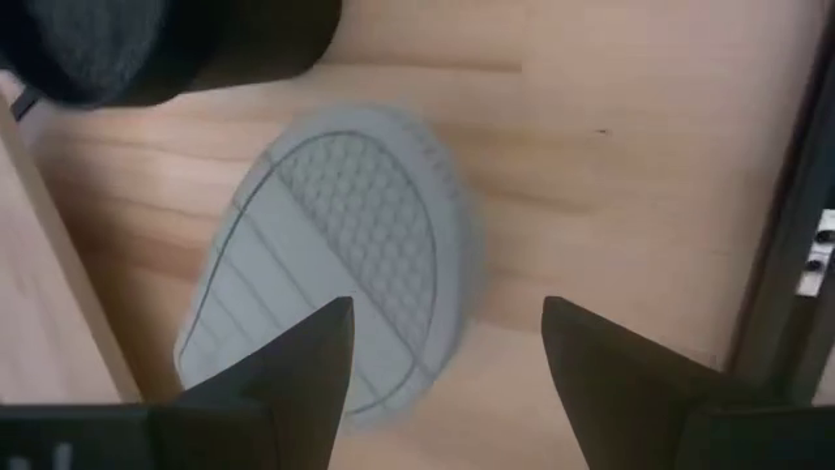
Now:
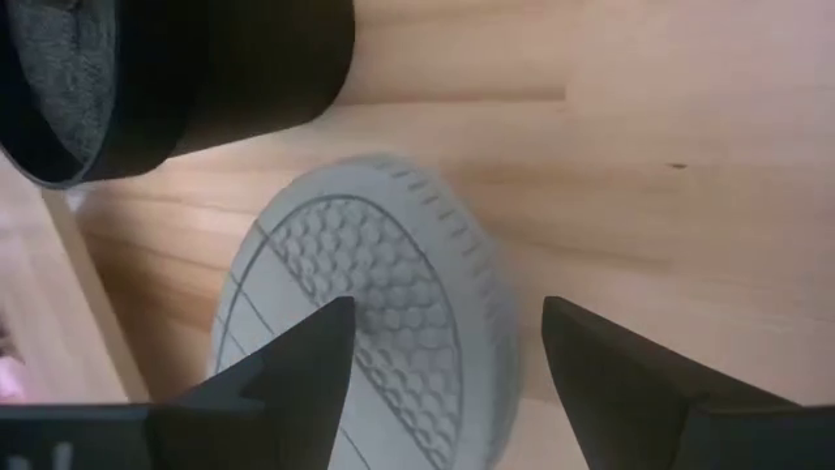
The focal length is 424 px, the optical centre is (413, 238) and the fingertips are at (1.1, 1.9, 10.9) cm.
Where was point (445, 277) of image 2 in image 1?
[427, 198]
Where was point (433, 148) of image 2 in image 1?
[408, 107]
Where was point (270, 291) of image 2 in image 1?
[273, 213]
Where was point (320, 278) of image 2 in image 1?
[321, 202]
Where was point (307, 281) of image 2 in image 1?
[309, 204]
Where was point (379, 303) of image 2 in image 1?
[370, 220]
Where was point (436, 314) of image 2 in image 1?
[417, 228]
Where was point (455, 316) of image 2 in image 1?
[433, 230]
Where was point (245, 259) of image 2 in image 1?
[252, 185]
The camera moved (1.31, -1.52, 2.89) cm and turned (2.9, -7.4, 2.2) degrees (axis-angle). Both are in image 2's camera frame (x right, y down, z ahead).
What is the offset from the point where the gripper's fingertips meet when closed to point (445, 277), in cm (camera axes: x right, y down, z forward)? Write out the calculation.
Same point in image 1: (427, 198)
Lens distortion: small
Corrected for the turn = (427, 198) rotated by (-2.9, 7.4, -2.2) degrees = (481, 218)
Disparity in y = 218 - 277 = -59 px
Pixels from centre = 218 - 238 = -20 px
Depth = (focal length × move down - pixels from centre × move ahead) / disparity = (424 × (-1.52) - (-20) × 2.89) / (-59) = (-644.48 - (-57.8)) / (-59) = -586.68 / (-59) = 9.9 cm
Right of the camera = (x - centre x) × depth / focal length = (445 - 413) × 9.9 / 424 = 0.7 cm
Down from the camera = (y - centre y) × depth / focal length = (277 - 238) × 9.9 / 424 = 0.9 cm
Offset = (right, down, depth) - fingertips = (0.7, 0.9, 9.9) - (1.1, 1.9, 10.9) = (-0.4, -1.0, -1.0) cm
If I closed now, would that point be between the fingertips? maybe
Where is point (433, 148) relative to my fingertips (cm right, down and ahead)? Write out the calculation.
Same point in image 1: (408, 107)
Lens distortion: small
Corrected for the turn = (408, 107) rotated by (-2.9, 7.4, -2.2) degrees = (458, 129)
Disparity in x = 458 - 433 = 25 px
Pixels from centre = 458 - 413 = 45 px
Depth = (focal length × move right - pixels from centre × move ahead) / disparity = (424 × 1.31 - 45 × 2.89) / 25 = (555.44 - 130.05) / 25 = 425.39 / 25 = 17.0 cm
Right of the camera = (x - centre x) × depth / focal length = (433 - 413) × 17.0 / 424 = 0.8 cm
Down from the camera = (y - centre y) × depth / focal length = (148 - 238) × 17.0 / 424 = -3.6 cm
Offset = (right, down, depth) - fingertips = (0.8, -3.6, 17.0) - (1.1, 1.9, 10.9) = (-0.3, -5.5, 6.1) cm
If I closed now, would that point be between the fingertips? no
